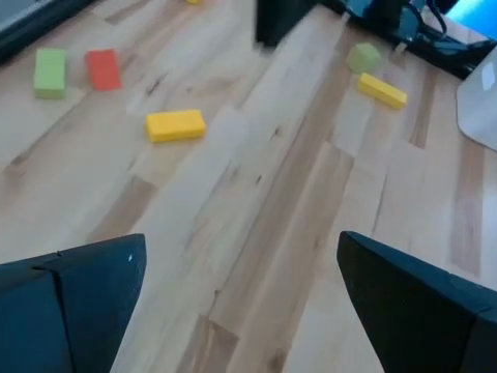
After img = np.fliplr(img), which side of the yellow block @ <373, 87> is the green block @ <51, 57> on, left or right?
right
Starting at the middle of the photo, does the path to the yellow block @ <373, 87> head towards or away from the right border?
towards
Which way should the green block @ <51, 57> slide to get closer to the centre of the photo, right or left?
right
